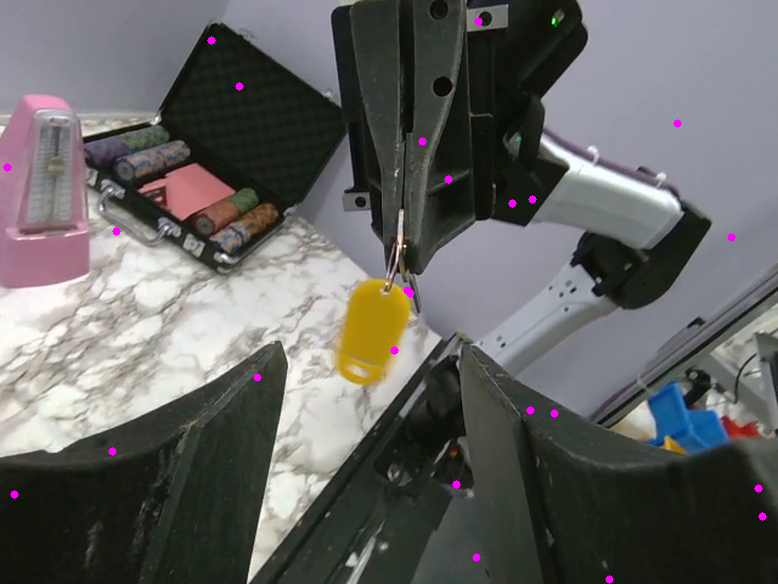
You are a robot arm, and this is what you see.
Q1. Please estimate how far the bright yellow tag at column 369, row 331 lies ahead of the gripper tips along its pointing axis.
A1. About 21 mm

